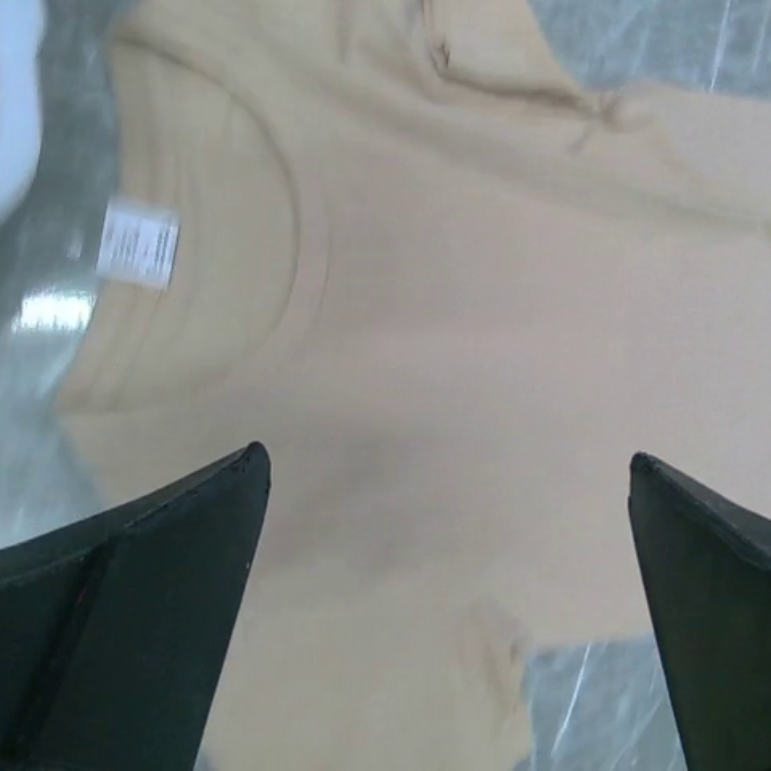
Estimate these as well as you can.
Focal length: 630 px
How far across, left or right, is the white tag at <140, 233> from the jaws in centimeters?
Answer: 15.1 left
Could you estimate how far the tan cloth at <471, 280> is from the fingertips of the gripper in centimeters? Just the number.
Answer: 24.9
Along the approach direction, how far is the white tag at <140, 233> past the fingertips in centimeters? Just the number.
Answer: 15.9
